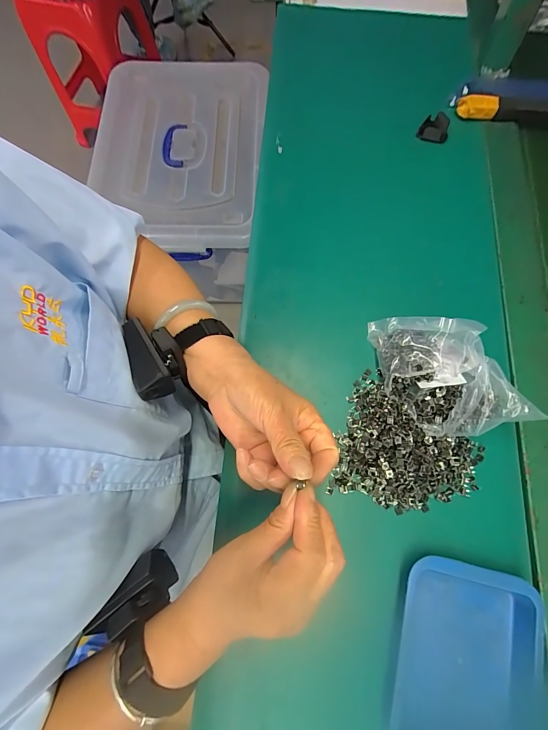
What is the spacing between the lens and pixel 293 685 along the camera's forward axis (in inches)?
10.91

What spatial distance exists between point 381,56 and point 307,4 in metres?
0.164

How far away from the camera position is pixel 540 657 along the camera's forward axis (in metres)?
0.256

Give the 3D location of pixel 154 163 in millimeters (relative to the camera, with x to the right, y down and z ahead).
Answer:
(-328, -549, 940)

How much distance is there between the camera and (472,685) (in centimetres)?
25.8

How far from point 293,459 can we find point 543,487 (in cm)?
27.6

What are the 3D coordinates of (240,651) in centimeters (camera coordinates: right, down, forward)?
(-3.1, 26.9, 29.0)

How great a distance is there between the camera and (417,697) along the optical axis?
0.836 ft

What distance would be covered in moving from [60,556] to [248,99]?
3.868ft

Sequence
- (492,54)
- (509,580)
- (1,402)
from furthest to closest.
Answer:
(492,54) → (509,580) → (1,402)

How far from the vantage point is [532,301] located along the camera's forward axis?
373 mm

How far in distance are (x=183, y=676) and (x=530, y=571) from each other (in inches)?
12.25

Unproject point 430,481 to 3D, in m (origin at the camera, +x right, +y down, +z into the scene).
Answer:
(0.153, 0.116, 0.307)

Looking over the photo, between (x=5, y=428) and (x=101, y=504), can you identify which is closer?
(x=5, y=428)

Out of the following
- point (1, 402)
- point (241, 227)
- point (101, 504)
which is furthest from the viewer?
point (241, 227)

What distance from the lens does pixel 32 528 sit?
0.635 ft

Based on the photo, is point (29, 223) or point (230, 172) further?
point (230, 172)

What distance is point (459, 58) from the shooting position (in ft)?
1.979

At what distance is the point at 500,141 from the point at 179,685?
675 mm

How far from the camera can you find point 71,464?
8.39 inches

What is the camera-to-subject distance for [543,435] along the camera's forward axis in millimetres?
320

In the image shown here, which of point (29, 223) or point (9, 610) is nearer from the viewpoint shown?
point (9, 610)

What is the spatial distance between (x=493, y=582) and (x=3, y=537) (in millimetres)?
367
